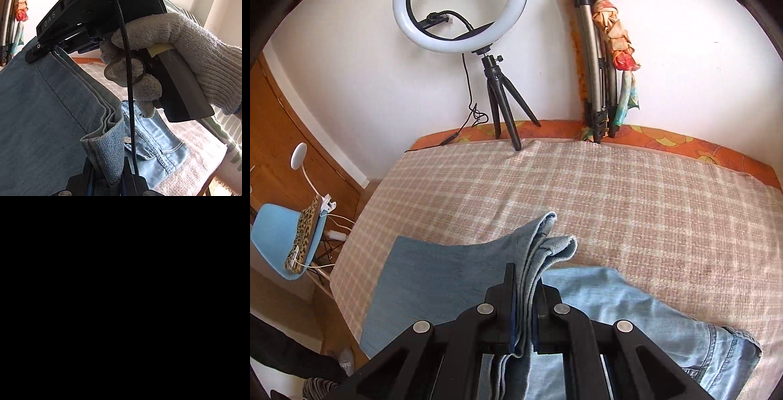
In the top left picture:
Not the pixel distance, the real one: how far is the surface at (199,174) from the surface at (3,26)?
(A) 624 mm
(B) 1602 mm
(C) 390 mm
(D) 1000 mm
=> A
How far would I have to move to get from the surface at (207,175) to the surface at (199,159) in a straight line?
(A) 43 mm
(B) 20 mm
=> A
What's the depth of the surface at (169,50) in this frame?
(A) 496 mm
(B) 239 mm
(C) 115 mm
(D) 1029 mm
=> C
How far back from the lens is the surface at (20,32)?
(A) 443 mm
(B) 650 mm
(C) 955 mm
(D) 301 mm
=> A
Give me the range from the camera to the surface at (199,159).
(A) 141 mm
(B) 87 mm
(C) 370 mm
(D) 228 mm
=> C
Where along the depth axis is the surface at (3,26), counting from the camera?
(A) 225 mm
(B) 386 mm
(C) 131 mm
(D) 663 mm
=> B
